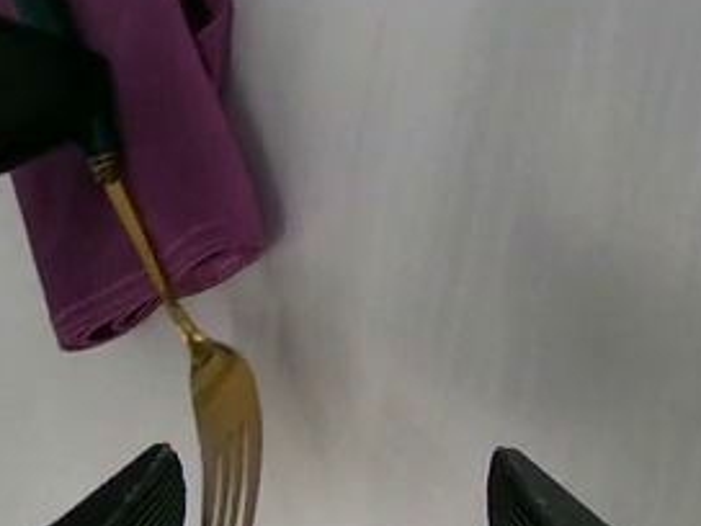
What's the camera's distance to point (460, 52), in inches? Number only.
8.0
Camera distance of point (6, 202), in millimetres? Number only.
314
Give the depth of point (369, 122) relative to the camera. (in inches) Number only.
8.7
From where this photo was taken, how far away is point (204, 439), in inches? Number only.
9.2
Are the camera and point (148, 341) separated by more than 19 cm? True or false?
True.
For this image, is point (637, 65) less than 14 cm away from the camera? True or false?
False.
